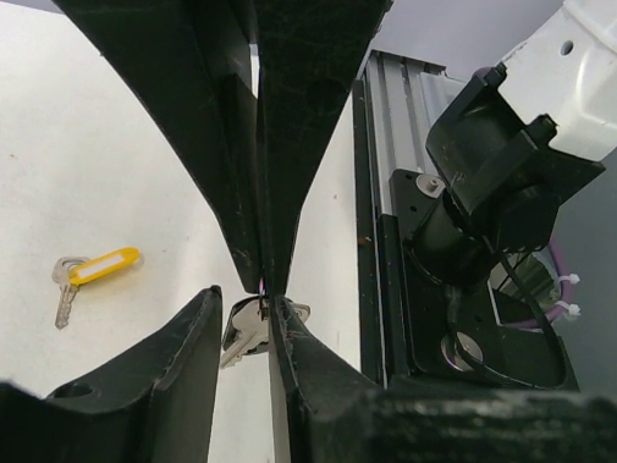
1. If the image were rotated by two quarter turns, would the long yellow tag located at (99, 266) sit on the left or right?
right
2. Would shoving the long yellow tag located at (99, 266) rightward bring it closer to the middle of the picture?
yes
